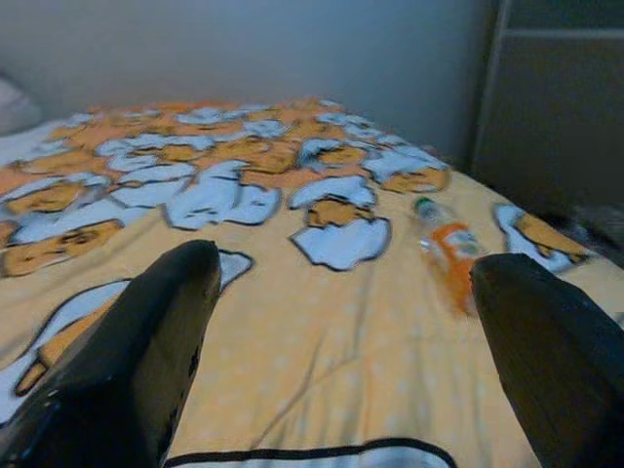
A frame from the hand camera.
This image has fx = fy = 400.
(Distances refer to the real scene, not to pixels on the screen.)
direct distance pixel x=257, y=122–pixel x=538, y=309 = 102.8 cm.
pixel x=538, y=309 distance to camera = 7.4 cm.
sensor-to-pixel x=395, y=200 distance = 57.1 cm.
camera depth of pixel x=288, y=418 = 28.2 cm.
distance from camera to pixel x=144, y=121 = 106.0 cm.
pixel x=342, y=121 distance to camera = 100.6 cm.
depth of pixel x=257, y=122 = 103.7 cm.
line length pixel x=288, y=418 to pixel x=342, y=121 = 84.0 cm.
